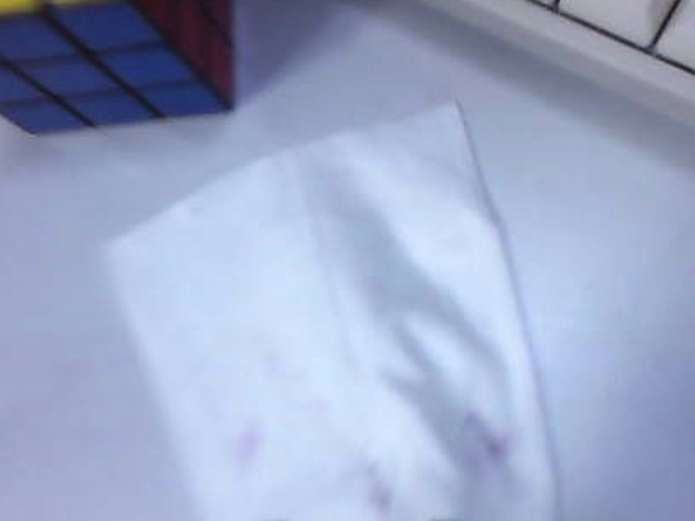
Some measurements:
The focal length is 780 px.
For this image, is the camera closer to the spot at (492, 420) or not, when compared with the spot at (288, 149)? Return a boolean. true
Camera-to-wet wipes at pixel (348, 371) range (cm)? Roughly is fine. 20 cm
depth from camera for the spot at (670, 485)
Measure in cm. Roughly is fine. 17 cm
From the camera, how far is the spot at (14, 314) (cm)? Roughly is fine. 22 cm
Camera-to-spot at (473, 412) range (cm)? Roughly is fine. 19 cm
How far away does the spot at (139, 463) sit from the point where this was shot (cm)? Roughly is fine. 20 cm
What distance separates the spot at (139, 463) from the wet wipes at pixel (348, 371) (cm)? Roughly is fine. 6 cm
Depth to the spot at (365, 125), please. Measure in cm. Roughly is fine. 21 cm
